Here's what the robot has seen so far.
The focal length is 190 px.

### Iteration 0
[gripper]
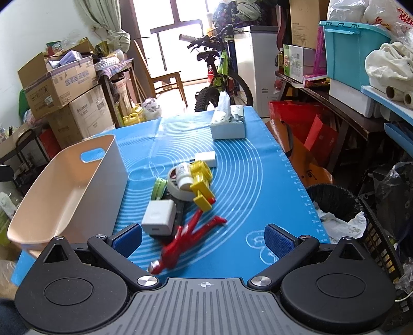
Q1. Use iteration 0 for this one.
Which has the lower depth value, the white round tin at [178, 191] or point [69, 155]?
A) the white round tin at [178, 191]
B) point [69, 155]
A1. A


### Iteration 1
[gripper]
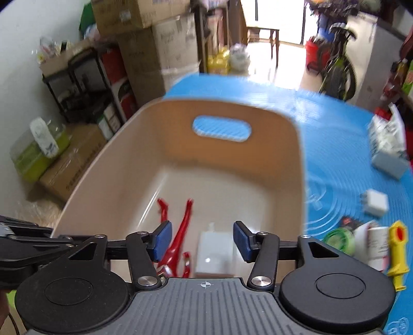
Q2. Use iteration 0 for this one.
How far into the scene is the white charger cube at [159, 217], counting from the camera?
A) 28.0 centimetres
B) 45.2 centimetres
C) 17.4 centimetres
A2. A

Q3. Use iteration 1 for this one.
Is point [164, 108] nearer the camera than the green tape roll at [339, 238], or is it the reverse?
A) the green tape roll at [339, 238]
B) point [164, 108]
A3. A

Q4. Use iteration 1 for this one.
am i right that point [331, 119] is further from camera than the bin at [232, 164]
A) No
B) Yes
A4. B

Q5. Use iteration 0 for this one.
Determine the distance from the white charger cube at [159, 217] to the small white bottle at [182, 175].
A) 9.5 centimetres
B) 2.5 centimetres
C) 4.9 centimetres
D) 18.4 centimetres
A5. A

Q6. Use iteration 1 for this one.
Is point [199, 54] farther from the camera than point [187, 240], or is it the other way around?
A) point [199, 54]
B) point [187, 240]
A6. A

